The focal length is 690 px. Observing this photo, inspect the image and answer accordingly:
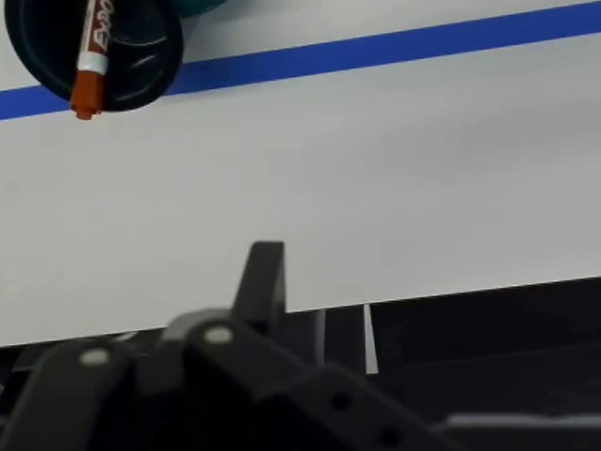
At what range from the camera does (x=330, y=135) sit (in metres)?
0.543

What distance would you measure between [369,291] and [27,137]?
32.1cm

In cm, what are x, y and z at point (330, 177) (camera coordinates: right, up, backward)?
(2.5, 4.0, -56.7)

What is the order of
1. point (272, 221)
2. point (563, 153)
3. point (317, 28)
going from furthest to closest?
point (272, 221) → point (563, 153) → point (317, 28)

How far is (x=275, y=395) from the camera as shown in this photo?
9.4 centimetres

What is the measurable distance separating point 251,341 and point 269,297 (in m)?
0.017

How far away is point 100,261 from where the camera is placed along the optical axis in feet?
2.080

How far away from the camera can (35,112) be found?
544mm

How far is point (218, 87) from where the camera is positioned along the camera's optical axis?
52.3 centimetres

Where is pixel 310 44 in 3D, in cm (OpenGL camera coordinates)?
(0.8, 13.3, -49.9)

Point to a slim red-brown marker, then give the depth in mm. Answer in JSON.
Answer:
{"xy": [95, 39], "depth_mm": 419}

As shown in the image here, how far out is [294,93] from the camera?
0.523 metres

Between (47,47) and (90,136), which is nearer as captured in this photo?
(47,47)

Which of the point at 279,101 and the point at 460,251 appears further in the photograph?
the point at 460,251

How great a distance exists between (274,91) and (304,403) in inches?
17.73

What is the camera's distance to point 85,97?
0.415 meters

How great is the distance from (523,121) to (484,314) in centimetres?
120.3

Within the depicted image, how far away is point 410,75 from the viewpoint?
0.509m
